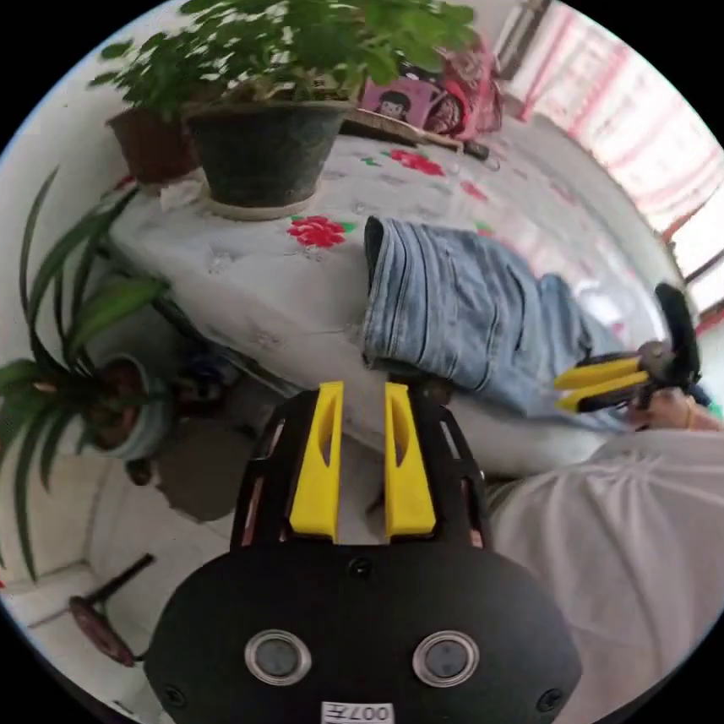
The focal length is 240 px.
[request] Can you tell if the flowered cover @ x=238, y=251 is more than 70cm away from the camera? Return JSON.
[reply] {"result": false}
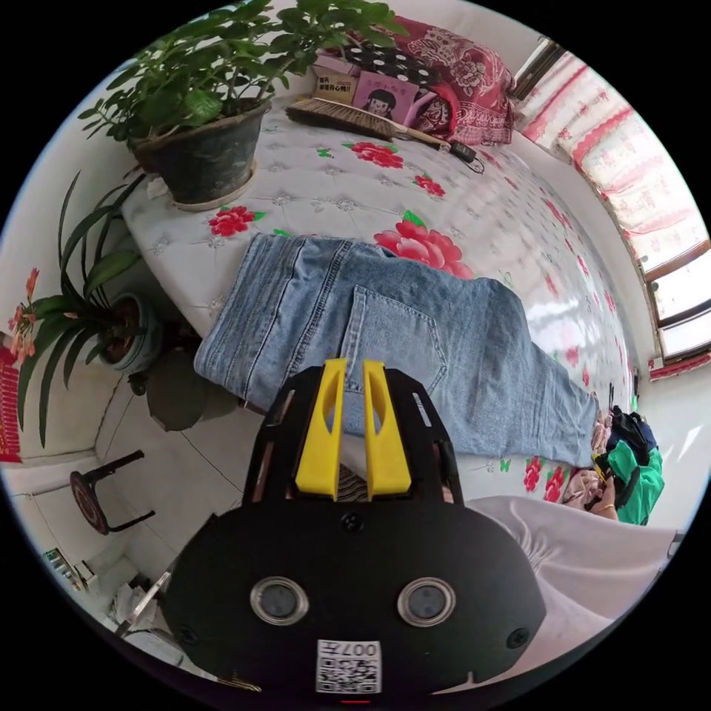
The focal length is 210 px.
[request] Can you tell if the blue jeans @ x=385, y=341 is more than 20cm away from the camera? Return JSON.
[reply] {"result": true}
